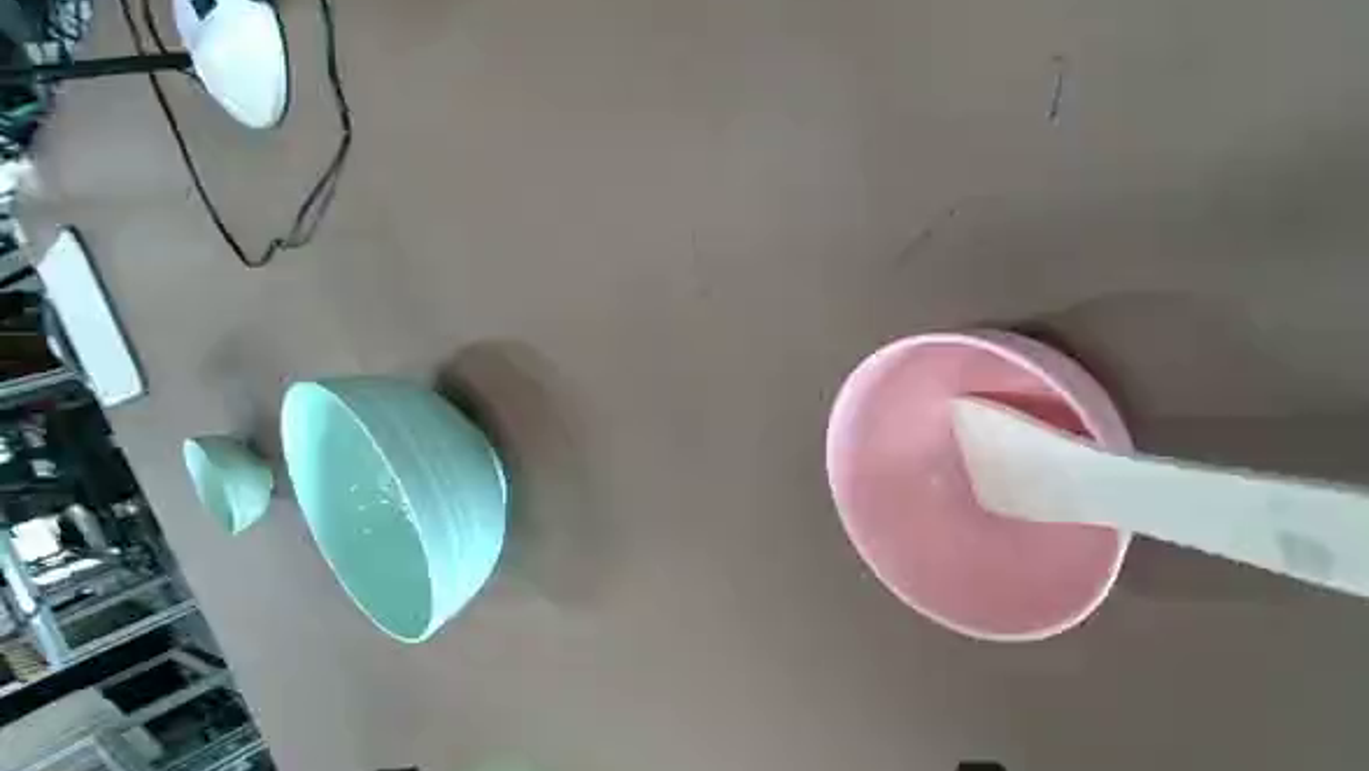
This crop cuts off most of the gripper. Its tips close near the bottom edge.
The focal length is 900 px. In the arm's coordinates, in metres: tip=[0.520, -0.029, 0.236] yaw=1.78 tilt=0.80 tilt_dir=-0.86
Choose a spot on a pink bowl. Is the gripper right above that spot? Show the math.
Pink bowl: at (918, 499)
Spot straight below the gripper: (1189, 374)
Gap right in the picture ≈ -0.086 m
Gap up in the picture ≈ -0.070 m
Picture right, in the arm's axes = (cos(yaw), sin(yaw)) = (cos(1.78), sin(1.78)) = (-0.208, 0.978)
Picture up, in the arm's axes = (-sin(yaw), cos(yaw)) = (-0.978, -0.208)
Move = gap right × picture right + gap up × picture up = -0.086 × (-0.208, 0.978) + (-0.070) × (-0.978, -0.208) = (0.086, -0.070) m
Target = tip + move = (0.520, -0.029) + (0.086, -0.070) = (0.606, -0.099) m
Distance to move = √(0.086² + (-0.070)²) = 0.111 m
Lined up (within 0.02 m)? 0.111 ≥ 0.02, so no
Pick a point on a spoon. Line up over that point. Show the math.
Spoon: at (1235, 522)
Spot straight below the gripper: (1189, 374)
Gap right in the picture ≈ 0.041 m
Gap up in the picture ≈ -0.005 m
Picture right, in the arm's axes = (cos(yaw), sin(yaw)) = (cos(1.78), sin(1.78)) = (-0.208, 0.978)
Picture up, in the arm's axes = (-sin(yaw), cos(yaw)) = (-0.978, -0.208)
Move = gap right × picture right + gap up × picture up = 0.041 × (-0.208, 0.978) + (-0.005) × (-0.978, -0.208) = (-0.004, 0.041) m
Target = tip + move = (0.520, -0.029) + (-0.004, 0.041) = (0.516, 0.012) m
Distance to move = √((-0.004)² + 0.041²) = 0.041 m
Lined up before the move (within 0.02 m)? 0.041 ≥ 0.02, so no
